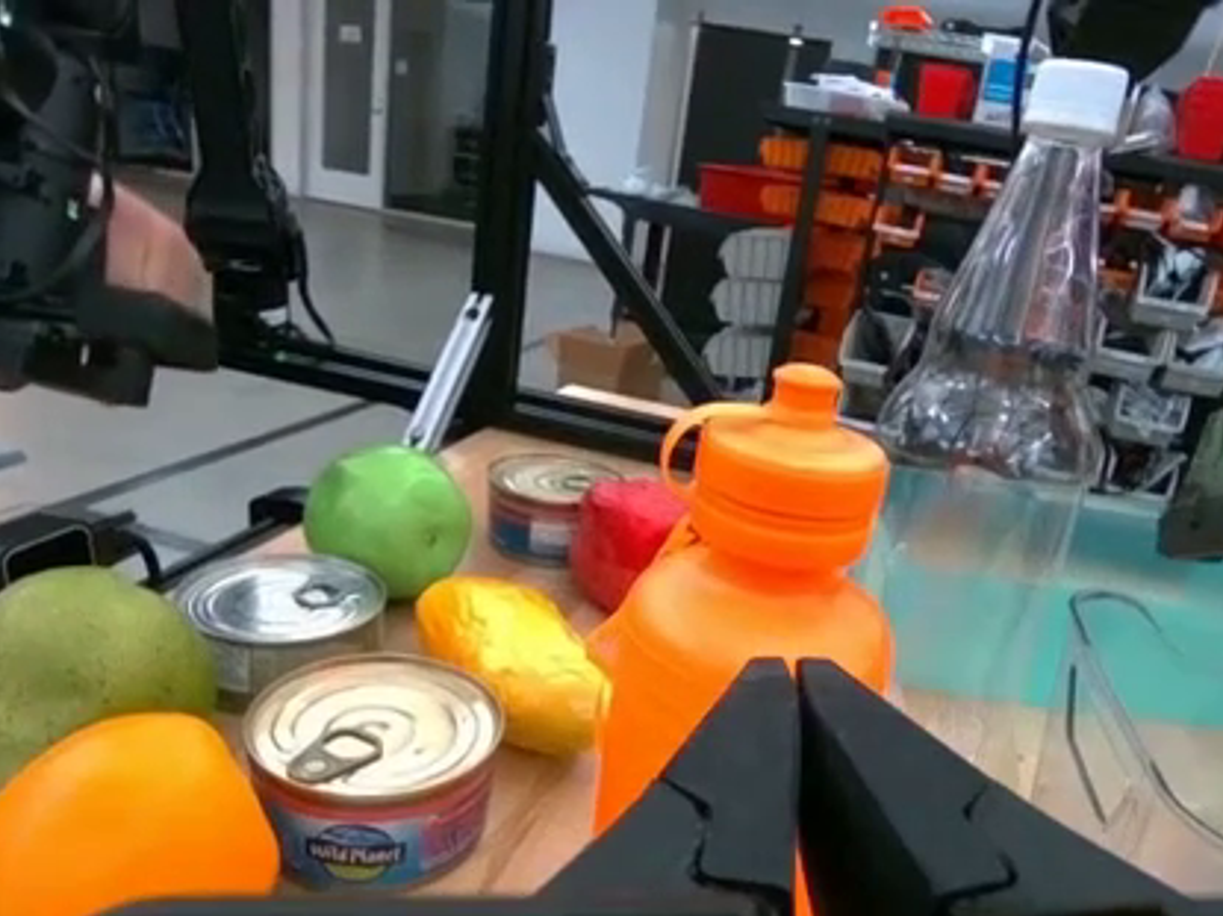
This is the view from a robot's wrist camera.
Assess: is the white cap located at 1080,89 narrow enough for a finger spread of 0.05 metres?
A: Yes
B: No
A
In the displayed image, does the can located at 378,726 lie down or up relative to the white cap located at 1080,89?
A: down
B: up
A
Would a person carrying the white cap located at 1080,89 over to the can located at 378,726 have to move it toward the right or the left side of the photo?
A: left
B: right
A
